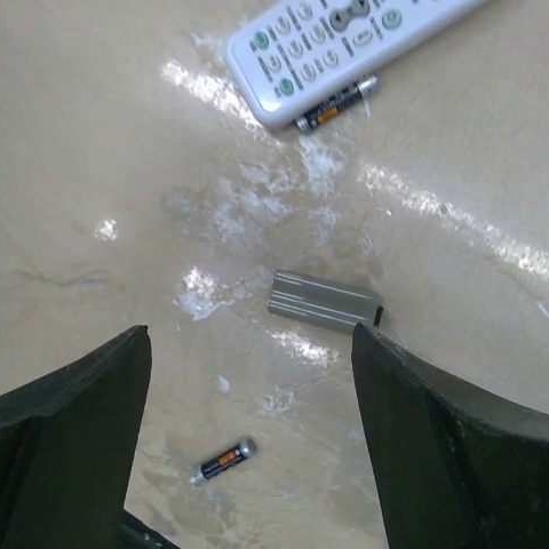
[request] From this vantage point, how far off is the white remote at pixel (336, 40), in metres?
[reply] 0.201 m from the camera.
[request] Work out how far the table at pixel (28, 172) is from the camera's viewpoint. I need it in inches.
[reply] I'd estimate 10.6 in.
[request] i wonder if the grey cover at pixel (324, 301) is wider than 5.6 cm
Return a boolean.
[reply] false
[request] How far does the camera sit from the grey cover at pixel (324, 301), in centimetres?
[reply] Close to 23.6 cm.
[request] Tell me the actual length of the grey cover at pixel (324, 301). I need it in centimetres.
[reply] Roughly 5.8 cm at its longest.
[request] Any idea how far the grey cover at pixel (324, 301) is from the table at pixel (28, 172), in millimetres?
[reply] roughly 193 mm
